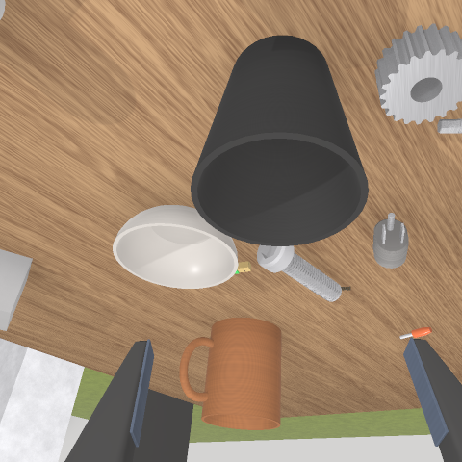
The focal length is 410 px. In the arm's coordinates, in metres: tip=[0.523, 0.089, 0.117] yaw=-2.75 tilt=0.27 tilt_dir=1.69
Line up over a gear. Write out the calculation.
Gear: pixel (420, 64)
Where the gripper would land: (282, 83)
Offset right in the image ≈ 0.063 m
Offset up in the image ≈ -0.003 m
Image right, in the arm's axes = (cos(yaw), sin(yaw)) = (cos(-2.75), sin(-2.75)) = (-0.924, -0.382)
Image up, in the arm's axes = (-sin(yaw), cos(yaw)) = (0.382, -0.924)
Move = offset right * image right + offset up * image up = 0.063 * (-0.924, -0.382) + (-0.003) * (0.382, -0.924) = (-0.059, -0.021) m
Target = tip + move = (0.523, 0.089) + (-0.059, -0.021) = (0.464, 0.068) m
Distance to move = sqrt((-0.059)^2 + (-0.021)^2) = 0.063 m
Lined up before moving (within 0.02 m)? 0.063 >= 0.02, so no
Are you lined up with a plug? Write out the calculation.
Plug: pixel (391, 243)
Where the gripper would land: (282, 83)
Offset right in the image ≈ 0.093 m
Offset up in the image ≈ -0.150 m
Image right, in the arm's axes = (cos(yaw), sin(yaw)) = (cos(-2.75), sin(-2.75)) = (-0.924, -0.382)
Image up, in the arm's axes = (-sin(yaw), cos(yaw)) = (0.382, -0.924)
Move = offset right * image right + offset up * image up = 0.093 * (-0.924, -0.382) + (-0.150) * (0.382, -0.924) = (-0.143, 0.103) m
Target = tip + move = (0.523, 0.089) + (-0.143, 0.103) = (0.380, 0.192) m
Distance to move = sqrt((-0.143)^2 + 0.103^2) = 0.176 m
Lined up (within 0.02 m)? 0.176 >= 0.02, so no
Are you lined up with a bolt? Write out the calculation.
Bolt: pixel (298, 270)
Where the gripper would land: (282, 83)
Offset right in the image ≈ 0.029 m
Offset up in the image ≈ -0.201 m
Image right, in the arm's axes = (cos(yaw), sin(yaw)) = (cos(-2.75), sin(-2.75)) = (-0.924, -0.382)
Image up, in the arm's axes = (-sin(yaw), cos(yaw)) = (0.382, -0.924)
Move = offset right * image right + offset up * image up = 0.029 * (-0.924, -0.382) + (-0.201) * (0.382, -0.924) = (-0.104, 0.175) m
Target = tip + move = (0.523, 0.089) + (-0.104, 0.175) = (0.419, 0.264) m
Distance to move = sqrt((-0.104)^2 + 0.175^2) = 0.204 m
Lined up (within 0.02 m)? 0.204 >= 0.02, so no
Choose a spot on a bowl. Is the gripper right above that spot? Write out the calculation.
Bowl: pixel (175, 248)
Where the gripper would land: (282, 83)
Offset right in the image ≈ -0.080 m
Offset up in the image ≈ -0.201 m
Image right, in the arm's axes = (cos(yaw), sin(yaw)) = (cos(-2.75), sin(-2.75)) = (-0.924, -0.382)
Image up, in the arm's axes = (-sin(yaw), cos(yaw)) = (0.382, -0.924)
Move = offset right * image right + offset up * image up = -0.080 * (-0.924, -0.382) + (-0.201) * (0.382, -0.924) = (-0.003, 0.216) m
Target = tip + move = (0.523, 0.089) + (-0.003, 0.216) = (0.520, 0.305) m
Distance to move = sqrt((-0.003)^2 + 0.216^2) = 0.216 m
Lined up (within 0.02 m)? 0.216 >= 0.02, so no
